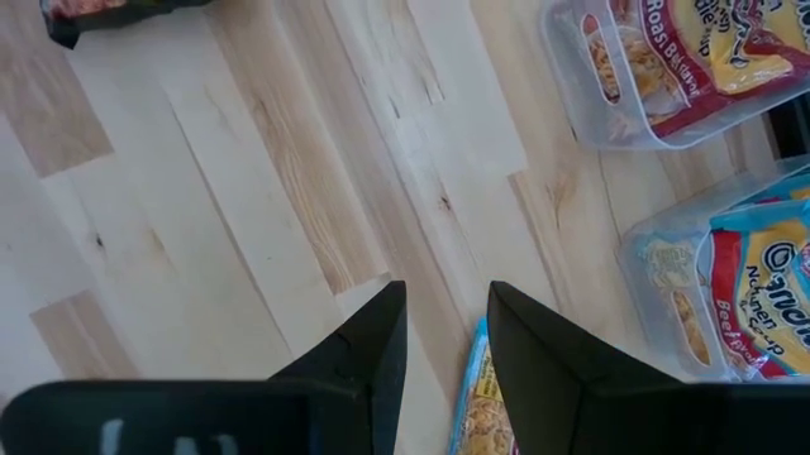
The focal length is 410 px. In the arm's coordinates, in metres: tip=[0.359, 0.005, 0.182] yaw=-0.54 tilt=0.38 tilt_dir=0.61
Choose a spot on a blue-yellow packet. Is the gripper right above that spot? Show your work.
Blue-yellow packet: at (482, 429)
Going straight down, the gripper lands at: (383, 251)
Error right in the picture ≈ 0.073 m
Error up in the picture ≈ -0.131 m
Picture right, in the arm's axes = (cos(yaw), sin(yaw)) = (cos(-0.54), sin(-0.54)) = (0.858, -0.514)
Picture up, in the arm's axes = (-sin(yaw), cos(yaw)) = (0.514, 0.858)
Move = error right · picture right + error up · picture up = 0.073 · (0.858, -0.514) + (-0.131) · (0.514, 0.858) = (-0.005, -0.150) m
Goal = tip + move = (0.359, 0.005) + (-0.005, -0.150) = (0.354, -0.145) m
Length of the move = √((-0.005)² + (-0.150)²) = 0.150 m
Lined up (within 0.02 m)? 0.150 ≥ 0.02, so no
